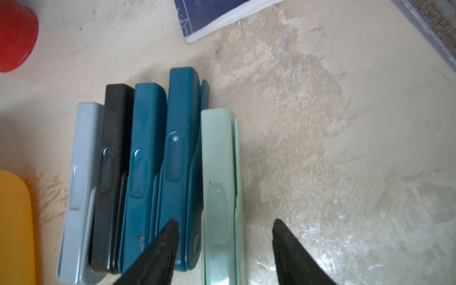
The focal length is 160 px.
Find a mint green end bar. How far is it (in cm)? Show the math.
Position in the image: (222, 217)
Edge pixels: (203, 197), (242, 196)
Apparent size = √((242 − 203)² + (197 − 196)²) = 39 px
True size ≈ 2.7 cm
Depth = focal length × true size ÷ apparent size = 160 × 2.7 ÷ 39 = 11.1 cm
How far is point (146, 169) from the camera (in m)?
0.119
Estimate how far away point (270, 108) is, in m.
0.141
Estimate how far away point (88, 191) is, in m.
0.130
